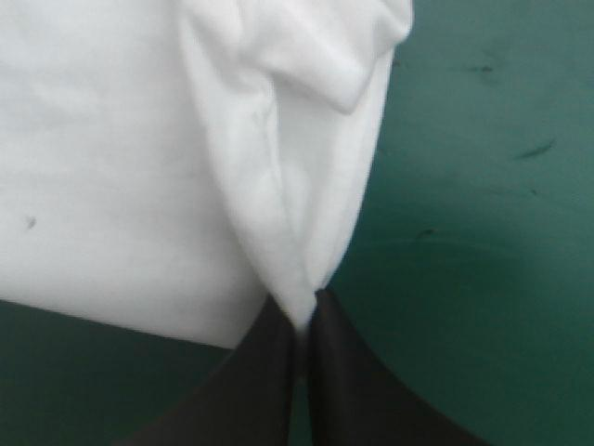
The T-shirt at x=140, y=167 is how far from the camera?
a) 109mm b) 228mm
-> a
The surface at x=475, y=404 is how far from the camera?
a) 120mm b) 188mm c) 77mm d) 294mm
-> a
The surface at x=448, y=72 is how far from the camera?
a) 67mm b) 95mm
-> b
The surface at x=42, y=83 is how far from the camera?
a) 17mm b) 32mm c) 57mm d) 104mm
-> d
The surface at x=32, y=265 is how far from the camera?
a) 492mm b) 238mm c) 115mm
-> c
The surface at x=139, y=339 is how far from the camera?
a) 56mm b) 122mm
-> b
